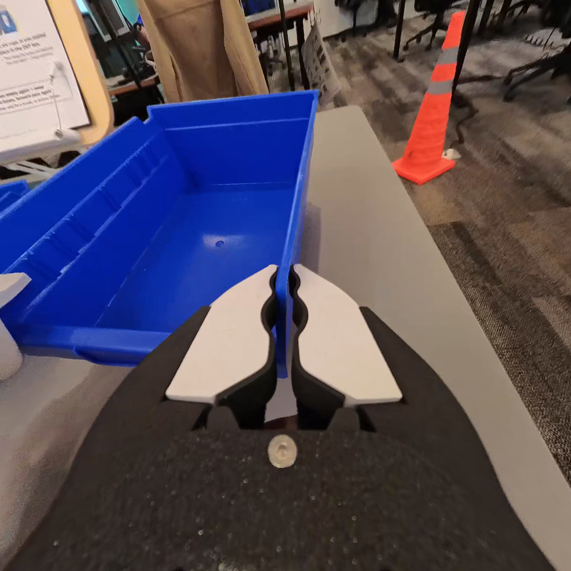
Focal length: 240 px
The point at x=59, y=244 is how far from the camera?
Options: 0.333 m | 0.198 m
0.198 m
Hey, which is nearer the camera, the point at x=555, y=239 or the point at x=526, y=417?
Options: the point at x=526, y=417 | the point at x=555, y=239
the point at x=526, y=417
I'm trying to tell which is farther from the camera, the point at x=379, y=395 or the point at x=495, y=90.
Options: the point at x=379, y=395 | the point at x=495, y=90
the point at x=495, y=90
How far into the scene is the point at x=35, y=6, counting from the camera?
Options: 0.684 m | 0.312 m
0.312 m
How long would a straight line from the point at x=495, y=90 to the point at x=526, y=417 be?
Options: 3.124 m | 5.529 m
3.124 m
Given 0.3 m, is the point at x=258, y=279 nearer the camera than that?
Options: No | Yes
Yes
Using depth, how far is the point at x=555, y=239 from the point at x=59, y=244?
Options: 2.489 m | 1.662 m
1.662 m
